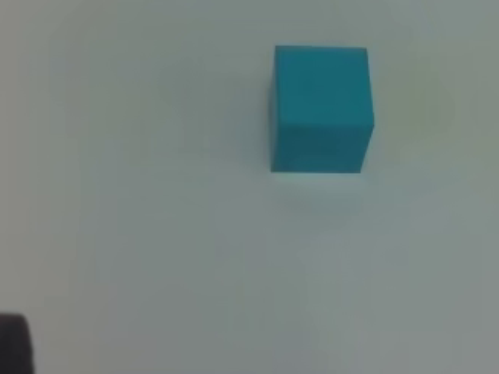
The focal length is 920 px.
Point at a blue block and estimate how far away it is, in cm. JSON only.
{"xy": [320, 82], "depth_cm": 37.5}
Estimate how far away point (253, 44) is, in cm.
43.4
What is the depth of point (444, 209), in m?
0.395
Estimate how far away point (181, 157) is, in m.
0.395
